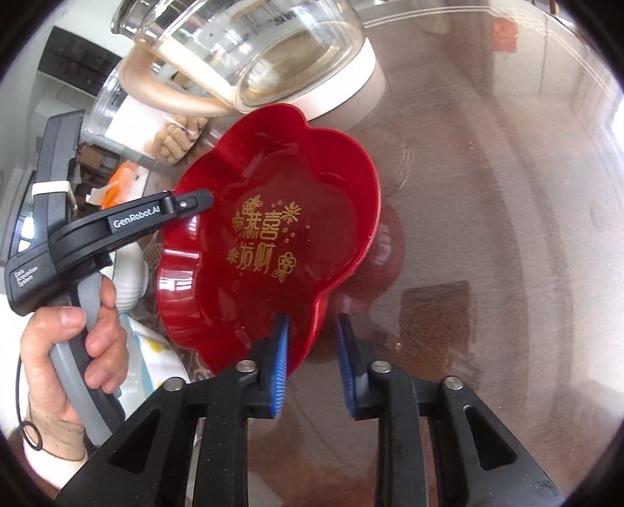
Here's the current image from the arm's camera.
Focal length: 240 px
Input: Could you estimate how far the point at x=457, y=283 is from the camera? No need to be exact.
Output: The camera is 4 inches from the point at x=457, y=283.
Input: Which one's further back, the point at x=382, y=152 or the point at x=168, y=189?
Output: That's the point at x=168, y=189.
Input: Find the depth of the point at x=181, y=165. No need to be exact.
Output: Looks like 11 inches.
